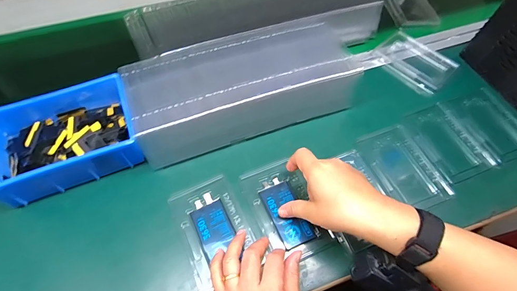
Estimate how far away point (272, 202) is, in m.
0.390
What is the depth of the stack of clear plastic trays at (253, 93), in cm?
45.3
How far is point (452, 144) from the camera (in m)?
0.453
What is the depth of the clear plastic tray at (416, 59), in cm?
54.4
